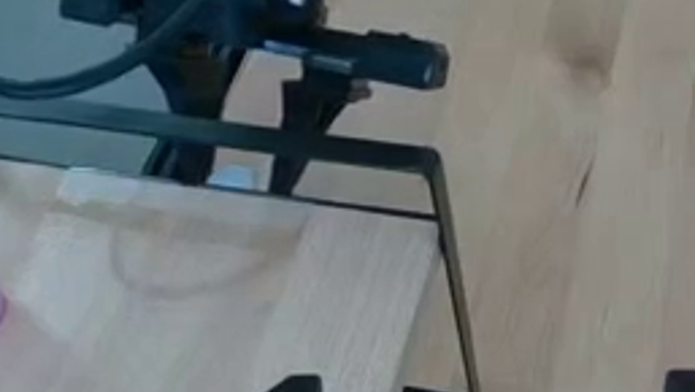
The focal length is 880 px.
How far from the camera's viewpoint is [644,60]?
0.52 meters

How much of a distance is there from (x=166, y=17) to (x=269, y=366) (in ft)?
0.51

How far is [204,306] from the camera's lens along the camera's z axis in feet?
1.00

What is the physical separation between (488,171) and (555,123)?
51mm

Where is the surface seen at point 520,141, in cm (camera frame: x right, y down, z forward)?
(10.1, -3.1, 50.0)

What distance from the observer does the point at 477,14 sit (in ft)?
1.87

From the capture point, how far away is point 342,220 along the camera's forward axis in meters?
0.31

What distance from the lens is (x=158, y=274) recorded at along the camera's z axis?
0.32 m

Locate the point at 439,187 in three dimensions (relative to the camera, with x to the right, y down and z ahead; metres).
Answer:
(0.030, -0.002, 0.281)

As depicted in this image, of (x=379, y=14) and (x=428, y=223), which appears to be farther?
(x=379, y=14)

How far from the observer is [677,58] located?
0.51m

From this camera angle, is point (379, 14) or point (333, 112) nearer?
point (333, 112)

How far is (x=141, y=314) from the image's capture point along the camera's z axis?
307 millimetres

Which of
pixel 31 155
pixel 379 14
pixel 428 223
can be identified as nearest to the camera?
pixel 428 223

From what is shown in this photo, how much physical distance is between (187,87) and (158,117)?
4.19 inches

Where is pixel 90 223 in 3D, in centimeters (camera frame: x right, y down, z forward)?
(-9.6, 1.1, 33.7)

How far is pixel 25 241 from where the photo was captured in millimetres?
338

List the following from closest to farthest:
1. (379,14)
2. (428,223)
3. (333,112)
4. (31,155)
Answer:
1. (428,223)
2. (31,155)
3. (333,112)
4. (379,14)

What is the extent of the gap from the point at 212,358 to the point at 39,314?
0.07m

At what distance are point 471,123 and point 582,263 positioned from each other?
0.384 feet

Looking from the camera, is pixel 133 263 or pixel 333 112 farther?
pixel 333 112

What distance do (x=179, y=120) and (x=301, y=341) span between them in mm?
88

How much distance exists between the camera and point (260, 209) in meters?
0.32
